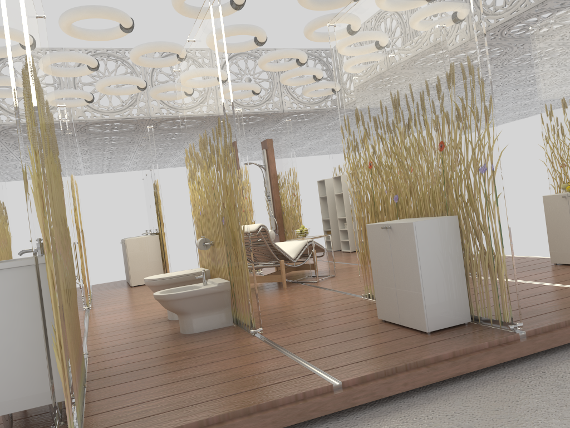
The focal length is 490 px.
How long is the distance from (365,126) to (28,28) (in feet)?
9.09

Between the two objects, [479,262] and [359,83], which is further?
[359,83]

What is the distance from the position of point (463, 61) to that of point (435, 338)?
1.73 meters

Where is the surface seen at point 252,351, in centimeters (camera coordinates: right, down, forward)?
(-21, 92, 329)

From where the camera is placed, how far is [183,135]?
529cm

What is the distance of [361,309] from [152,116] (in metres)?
5.76

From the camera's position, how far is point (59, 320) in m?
2.13

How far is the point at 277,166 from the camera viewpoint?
9806 mm

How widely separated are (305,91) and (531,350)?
6779mm

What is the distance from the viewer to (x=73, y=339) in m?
2.40

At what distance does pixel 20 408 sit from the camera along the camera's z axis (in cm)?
231

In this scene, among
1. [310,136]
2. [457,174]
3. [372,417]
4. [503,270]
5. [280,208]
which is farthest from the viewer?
[310,136]

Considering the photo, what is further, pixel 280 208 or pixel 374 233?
pixel 280 208

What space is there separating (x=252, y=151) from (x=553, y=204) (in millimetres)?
10184

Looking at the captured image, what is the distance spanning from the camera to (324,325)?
377cm

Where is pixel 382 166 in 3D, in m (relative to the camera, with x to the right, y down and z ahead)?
(0.80, -0.39, 4.07)

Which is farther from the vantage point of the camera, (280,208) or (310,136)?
(310,136)

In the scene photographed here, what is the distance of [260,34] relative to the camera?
19.1 ft

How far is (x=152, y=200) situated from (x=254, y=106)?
253cm

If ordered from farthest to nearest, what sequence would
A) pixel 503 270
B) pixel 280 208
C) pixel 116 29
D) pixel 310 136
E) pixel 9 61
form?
pixel 310 136
pixel 280 208
pixel 116 29
pixel 503 270
pixel 9 61

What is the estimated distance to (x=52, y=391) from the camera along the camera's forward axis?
2037mm

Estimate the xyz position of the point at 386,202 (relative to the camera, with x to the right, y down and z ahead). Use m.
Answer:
(0.83, -0.10, 4.08)

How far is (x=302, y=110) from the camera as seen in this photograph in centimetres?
951
